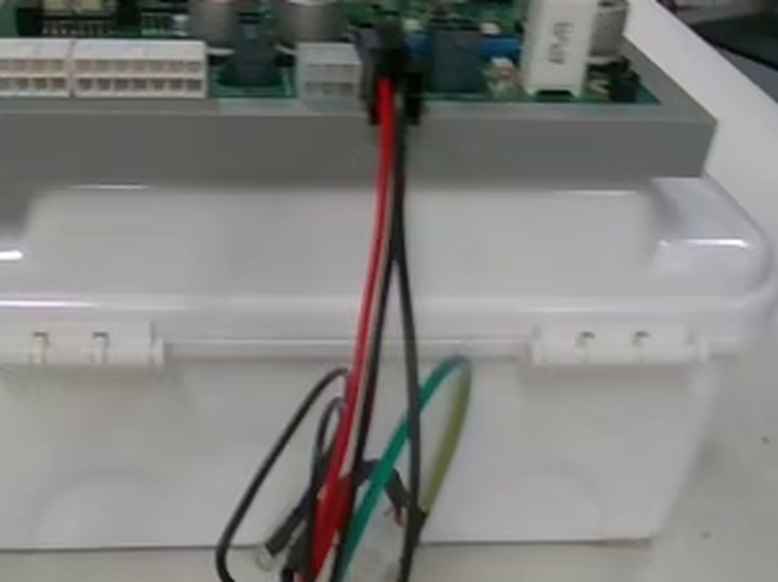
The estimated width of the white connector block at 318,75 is 0.6 in.
